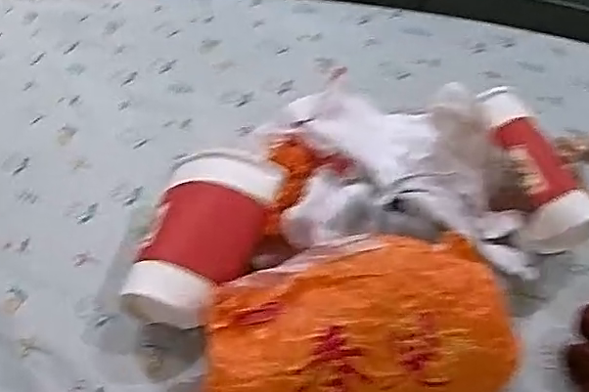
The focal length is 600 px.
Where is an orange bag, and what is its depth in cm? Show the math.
Position in the image: (370, 332)
Edge pixels: (206, 374), (504, 300)
Size in the image = sqrt((504 - 206)^2 + (374 - 300)^2) = 307 px
Real size: about 13.9 cm
Distance = focal length * real size / size in the image = 600 * 13.9 / 307 = 27.2 cm
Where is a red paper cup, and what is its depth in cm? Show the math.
Position in the image: (206, 231)
Edge pixels: (164, 324), (240, 151)
Size in the image = sqrt((240 - 164)^2 + (324 - 151)^2) = 189 px
Real size: about 9.5 cm
Distance = focal length * real size / size in the image = 600 * 9.5 / 189 = 30.2 cm
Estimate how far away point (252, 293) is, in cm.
26.4
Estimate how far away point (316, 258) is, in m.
0.269
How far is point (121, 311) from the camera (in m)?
0.310
